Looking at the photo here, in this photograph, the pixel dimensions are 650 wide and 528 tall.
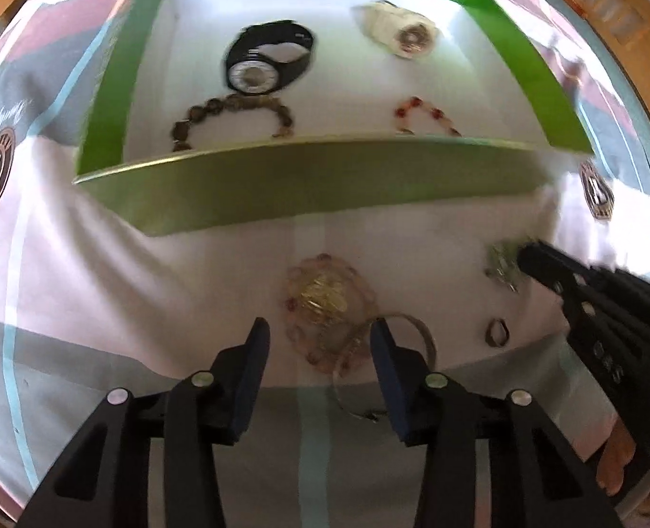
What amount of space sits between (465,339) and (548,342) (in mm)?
92

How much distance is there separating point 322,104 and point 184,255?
0.126 meters

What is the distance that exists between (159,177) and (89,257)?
92mm

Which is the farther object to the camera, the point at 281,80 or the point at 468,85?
the point at 468,85

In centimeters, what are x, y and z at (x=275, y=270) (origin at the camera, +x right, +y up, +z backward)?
(-2.5, -0.3, -14.8)

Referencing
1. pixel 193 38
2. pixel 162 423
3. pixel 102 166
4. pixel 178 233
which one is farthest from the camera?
pixel 193 38

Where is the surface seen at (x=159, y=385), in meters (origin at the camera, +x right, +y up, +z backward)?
(-0.085, -0.064, -0.126)

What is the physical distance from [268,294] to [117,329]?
0.284 feet

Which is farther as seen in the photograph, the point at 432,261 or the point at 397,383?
the point at 432,261

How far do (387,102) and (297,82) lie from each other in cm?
6.4

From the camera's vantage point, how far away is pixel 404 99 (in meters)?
0.185

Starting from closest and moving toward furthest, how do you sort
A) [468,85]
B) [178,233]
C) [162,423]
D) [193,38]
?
[162,423], [178,233], [193,38], [468,85]

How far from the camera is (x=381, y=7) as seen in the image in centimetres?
16.7

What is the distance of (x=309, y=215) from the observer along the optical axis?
6.14 inches

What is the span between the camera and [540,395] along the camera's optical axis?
0.168m

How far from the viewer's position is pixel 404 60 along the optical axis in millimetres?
194

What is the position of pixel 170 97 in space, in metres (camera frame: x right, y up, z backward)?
(-0.101, 0.109, -0.152)

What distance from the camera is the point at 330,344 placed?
14.7 centimetres

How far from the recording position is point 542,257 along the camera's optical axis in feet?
0.452

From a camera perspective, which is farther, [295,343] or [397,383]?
[295,343]

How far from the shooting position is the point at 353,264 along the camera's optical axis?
6.15 inches

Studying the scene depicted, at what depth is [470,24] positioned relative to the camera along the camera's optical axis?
0.188 metres

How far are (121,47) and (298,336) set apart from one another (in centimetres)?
17.2
